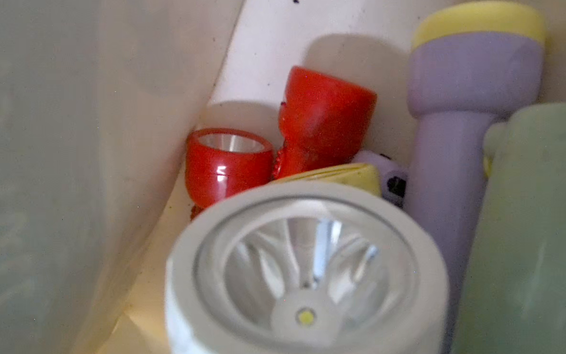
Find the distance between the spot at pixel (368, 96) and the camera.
13.9 cm
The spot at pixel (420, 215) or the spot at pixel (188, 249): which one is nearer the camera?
The spot at pixel (188, 249)
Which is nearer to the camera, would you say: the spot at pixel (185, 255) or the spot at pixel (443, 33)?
The spot at pixel (185, 255)
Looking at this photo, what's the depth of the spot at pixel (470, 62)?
10.2 cm
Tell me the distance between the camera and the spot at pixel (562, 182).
7.5 cm
